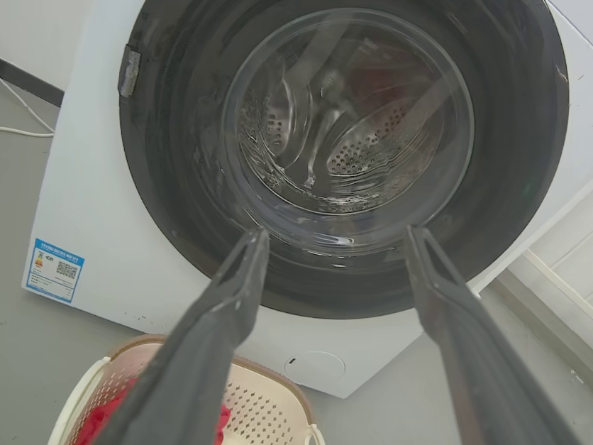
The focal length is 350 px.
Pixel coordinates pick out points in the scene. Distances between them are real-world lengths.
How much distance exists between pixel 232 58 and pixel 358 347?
1.654 ft

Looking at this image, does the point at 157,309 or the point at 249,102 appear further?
the point at 157,309

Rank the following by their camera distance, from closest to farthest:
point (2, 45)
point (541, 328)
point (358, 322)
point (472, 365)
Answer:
1. point (472, 365)
2. point (358, 322)
3. point (2, 45)
4. point (541, 328)

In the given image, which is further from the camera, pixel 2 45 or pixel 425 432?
pixel 2 45

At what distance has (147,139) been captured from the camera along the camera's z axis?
40.9cm

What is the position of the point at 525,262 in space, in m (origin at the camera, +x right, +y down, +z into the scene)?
(1.176, 0.212, 1.656)

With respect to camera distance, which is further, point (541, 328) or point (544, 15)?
point (541, 328)

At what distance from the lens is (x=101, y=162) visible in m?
0.46

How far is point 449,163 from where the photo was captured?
1.406 ft

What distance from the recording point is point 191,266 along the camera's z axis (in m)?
0.54

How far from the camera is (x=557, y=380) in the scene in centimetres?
124.7

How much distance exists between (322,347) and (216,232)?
302mm

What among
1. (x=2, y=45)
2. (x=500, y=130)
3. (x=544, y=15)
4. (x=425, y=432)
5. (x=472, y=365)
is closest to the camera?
(x=472, y=365)

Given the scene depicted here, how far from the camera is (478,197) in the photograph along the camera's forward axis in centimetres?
41.6

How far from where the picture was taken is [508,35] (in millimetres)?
311

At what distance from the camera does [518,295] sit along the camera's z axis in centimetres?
164.2

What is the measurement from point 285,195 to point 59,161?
11.19 inches

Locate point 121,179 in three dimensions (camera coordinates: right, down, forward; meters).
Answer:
(-0.220, -0.055, 0.471)

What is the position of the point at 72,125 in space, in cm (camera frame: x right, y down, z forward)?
(-26.1, -11.5, 43.8)

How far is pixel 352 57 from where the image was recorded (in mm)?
397

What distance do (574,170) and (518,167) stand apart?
0.11 meters

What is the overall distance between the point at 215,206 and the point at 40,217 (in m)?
0.25

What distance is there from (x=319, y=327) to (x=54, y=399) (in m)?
0.39
